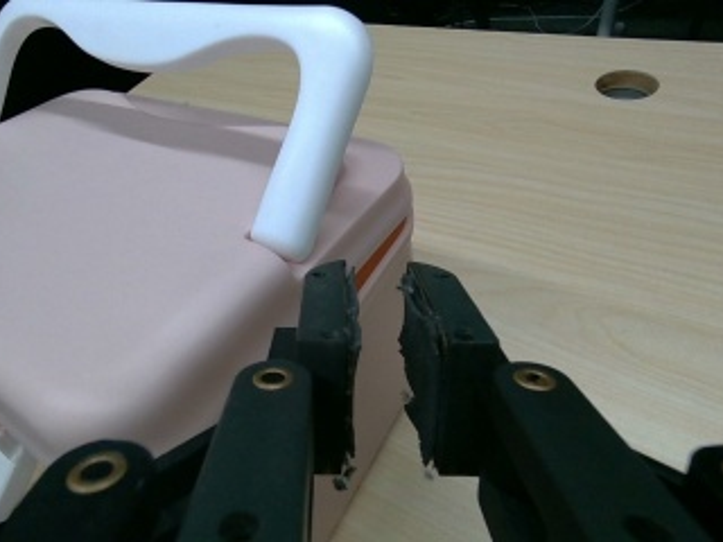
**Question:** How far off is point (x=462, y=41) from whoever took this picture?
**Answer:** 55 cm

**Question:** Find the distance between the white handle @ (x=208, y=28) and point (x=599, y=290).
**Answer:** 26 cm

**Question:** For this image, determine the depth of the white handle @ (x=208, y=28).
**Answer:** 17 cm

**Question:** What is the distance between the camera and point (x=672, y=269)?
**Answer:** 31 cm

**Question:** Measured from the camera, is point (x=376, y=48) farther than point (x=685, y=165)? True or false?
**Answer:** true

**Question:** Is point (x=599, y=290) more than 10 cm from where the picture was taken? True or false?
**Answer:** true

